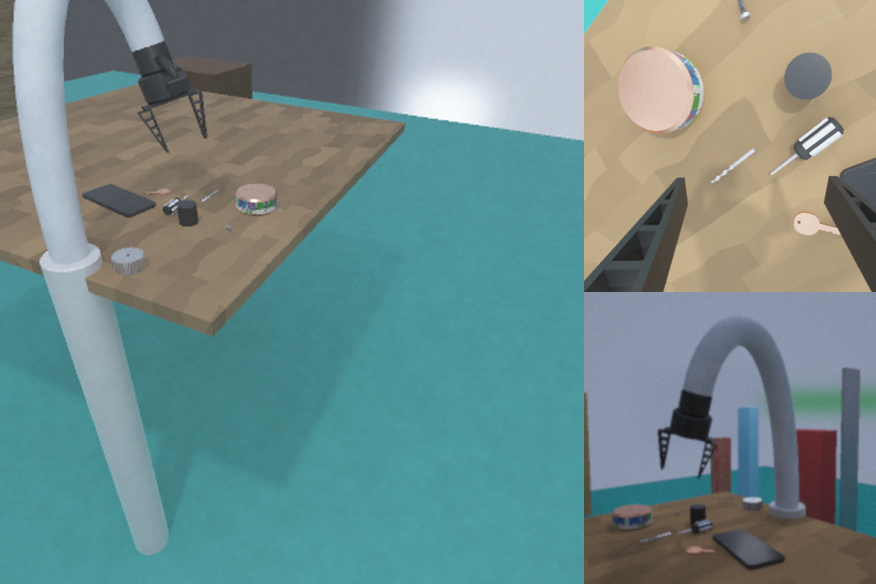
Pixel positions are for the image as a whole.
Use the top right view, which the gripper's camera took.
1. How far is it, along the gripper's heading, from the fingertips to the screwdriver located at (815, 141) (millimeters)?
92
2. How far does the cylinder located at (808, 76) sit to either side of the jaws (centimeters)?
right: 4.8
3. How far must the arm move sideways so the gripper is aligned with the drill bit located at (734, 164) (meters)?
left: 0.011
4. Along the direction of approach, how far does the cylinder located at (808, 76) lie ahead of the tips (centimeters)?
8.9
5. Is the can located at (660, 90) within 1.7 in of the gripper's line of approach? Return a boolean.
False
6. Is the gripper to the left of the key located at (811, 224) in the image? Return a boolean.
True
